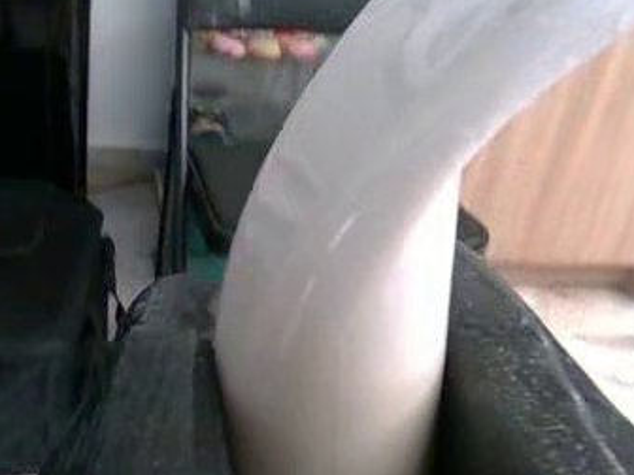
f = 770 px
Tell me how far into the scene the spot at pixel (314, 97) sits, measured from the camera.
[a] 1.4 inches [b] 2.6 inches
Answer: [b] 2.6 inches
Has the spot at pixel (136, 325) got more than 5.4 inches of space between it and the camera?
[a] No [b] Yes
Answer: [a] No
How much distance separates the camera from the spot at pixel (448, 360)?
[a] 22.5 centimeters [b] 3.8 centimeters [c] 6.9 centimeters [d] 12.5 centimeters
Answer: [c] 6.9 centimeters
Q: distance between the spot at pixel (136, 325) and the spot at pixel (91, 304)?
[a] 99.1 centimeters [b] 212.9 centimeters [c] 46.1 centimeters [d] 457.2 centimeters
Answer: [a] 99.1 centimeters
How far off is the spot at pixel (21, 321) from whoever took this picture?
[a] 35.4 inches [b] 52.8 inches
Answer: [a] 35.4 inches
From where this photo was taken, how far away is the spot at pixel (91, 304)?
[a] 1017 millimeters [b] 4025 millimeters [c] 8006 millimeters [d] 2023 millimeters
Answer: [a] 1017 millimeters
